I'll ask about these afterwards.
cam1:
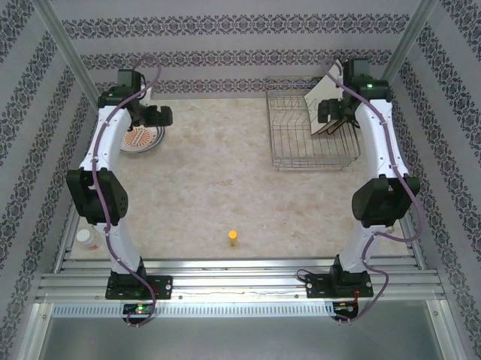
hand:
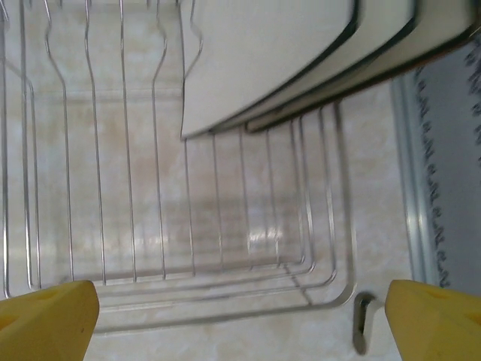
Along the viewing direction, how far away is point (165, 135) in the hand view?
33.6 centimetres
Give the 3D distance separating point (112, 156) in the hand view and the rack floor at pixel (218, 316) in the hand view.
21.3 centimetres
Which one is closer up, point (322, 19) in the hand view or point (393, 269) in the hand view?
Point (322, 19) in the hand view
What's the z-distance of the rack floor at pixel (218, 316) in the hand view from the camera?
32.9 centimetres
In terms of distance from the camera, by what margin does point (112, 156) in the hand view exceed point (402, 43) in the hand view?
15.9 centimetres
